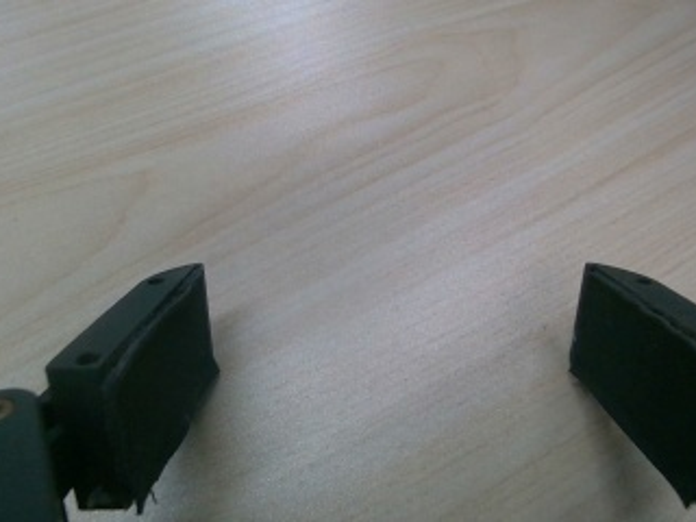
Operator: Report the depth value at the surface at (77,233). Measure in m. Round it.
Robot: 0.12 metres
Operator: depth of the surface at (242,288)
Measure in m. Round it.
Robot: 0.12 metres
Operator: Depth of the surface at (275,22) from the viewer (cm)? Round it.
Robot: 16 centimetres
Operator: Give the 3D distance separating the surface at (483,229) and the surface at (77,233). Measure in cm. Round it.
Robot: 11 centimetres
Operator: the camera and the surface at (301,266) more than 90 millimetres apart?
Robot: Yes
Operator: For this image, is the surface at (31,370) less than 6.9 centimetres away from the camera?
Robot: No
